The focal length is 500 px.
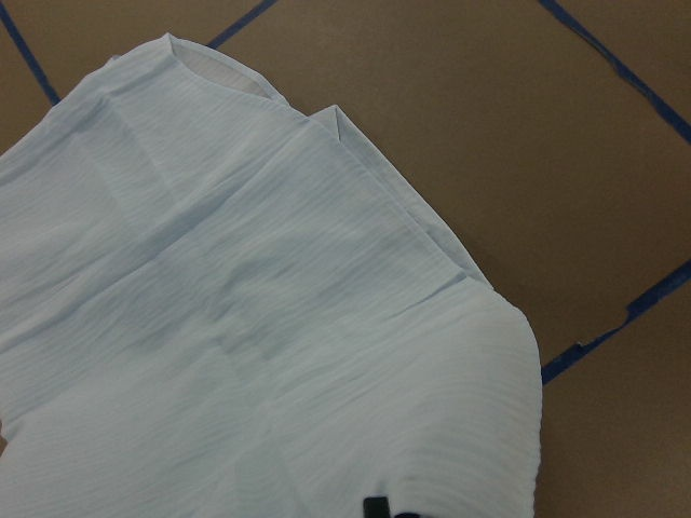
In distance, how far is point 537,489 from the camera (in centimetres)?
32.8

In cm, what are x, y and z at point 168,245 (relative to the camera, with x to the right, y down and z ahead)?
(-14.8, -1.0, 41.5)

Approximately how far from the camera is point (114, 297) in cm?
41.2

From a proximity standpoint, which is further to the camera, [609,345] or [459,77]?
[459,77]

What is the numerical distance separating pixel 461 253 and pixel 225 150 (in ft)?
0.70

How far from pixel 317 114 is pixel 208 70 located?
0.11 metres

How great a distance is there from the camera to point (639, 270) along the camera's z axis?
1.125ft

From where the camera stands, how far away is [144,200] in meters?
0.43

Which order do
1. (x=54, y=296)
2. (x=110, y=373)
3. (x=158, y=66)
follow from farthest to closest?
(x=158, y=66), (x=54, y=296), (x=110, y=373)

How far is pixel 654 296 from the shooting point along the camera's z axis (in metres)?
0.34

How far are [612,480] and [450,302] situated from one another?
0.15 m

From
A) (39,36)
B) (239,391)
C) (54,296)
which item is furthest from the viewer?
(39,36)

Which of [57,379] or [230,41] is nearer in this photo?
[57,379]

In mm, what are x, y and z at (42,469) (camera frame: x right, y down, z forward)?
(-235, 164, 383)

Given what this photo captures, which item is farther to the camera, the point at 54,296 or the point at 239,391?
the point at 54,296

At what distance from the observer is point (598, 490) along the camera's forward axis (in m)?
0.32

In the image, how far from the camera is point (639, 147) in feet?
1.18

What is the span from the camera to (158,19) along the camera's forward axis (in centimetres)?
46.9

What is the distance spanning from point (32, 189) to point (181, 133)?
0.492ft

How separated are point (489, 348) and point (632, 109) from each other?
231mm

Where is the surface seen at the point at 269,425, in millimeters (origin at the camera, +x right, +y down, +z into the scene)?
(-54, 118, 348)

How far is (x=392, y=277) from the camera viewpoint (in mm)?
371

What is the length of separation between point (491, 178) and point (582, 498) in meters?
0.23
